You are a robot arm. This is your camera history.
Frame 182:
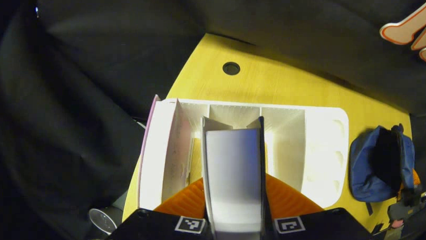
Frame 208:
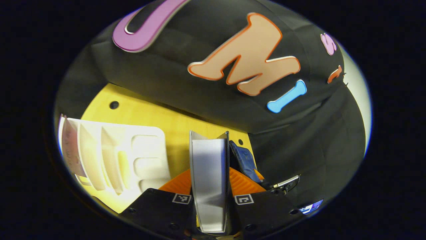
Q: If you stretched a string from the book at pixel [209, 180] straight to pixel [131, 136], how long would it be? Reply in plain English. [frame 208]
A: A straight line from the book at pixel [209, 180] to pixel [131, 136] would be 24.7 cm long.
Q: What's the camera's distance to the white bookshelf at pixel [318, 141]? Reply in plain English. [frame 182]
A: The distance between the camera and the white bookshelf at pixel [318, 141] comes out to 26.3 cm.
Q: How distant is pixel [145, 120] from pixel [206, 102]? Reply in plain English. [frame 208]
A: Pixel [206, 102] and pixel [145, 120] are 28.6 cm apart.
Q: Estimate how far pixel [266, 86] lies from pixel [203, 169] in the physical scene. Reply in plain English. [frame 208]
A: The real-world distance between pixel [203, 169] and pixel [266, 86] is approximately 37.6 cm.
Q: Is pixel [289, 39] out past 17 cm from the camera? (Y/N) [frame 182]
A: Y
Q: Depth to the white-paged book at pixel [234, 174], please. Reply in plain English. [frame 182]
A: The distance between the lens and the white-paged book at pixel [234, 174] is 9.6 cm.
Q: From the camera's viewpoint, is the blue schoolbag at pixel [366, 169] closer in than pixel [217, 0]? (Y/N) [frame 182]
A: N
